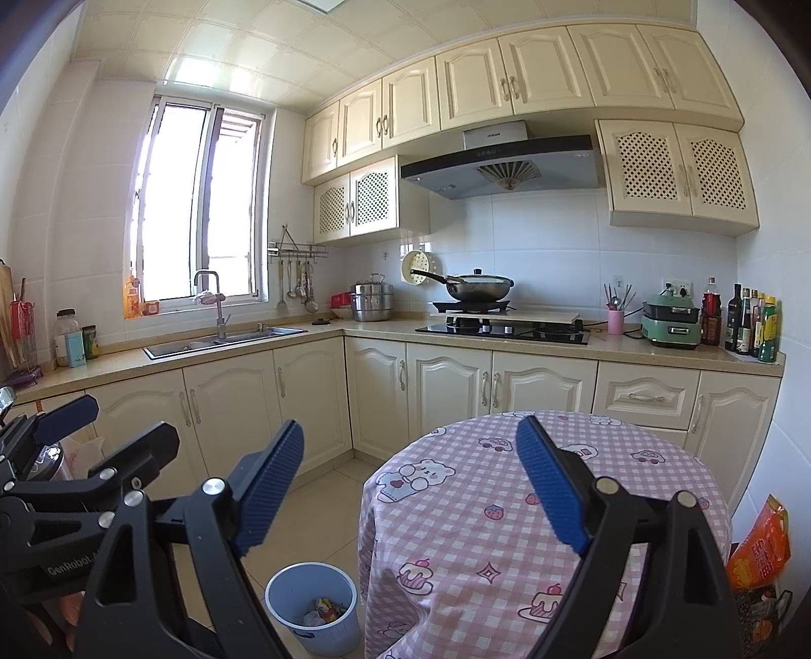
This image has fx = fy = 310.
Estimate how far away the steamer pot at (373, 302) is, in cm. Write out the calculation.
Real span ≈ 26.7 cm
Edges: (349, 297), (393, 297)
Apparent span = 393 − 349 = 44 px
Distance = focal length × real span ÷ apparent span = 310 × 26.7 ÷ 44 = 188.1 cm
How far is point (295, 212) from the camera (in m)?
1.880
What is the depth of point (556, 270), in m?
1.450
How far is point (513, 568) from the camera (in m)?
0.251
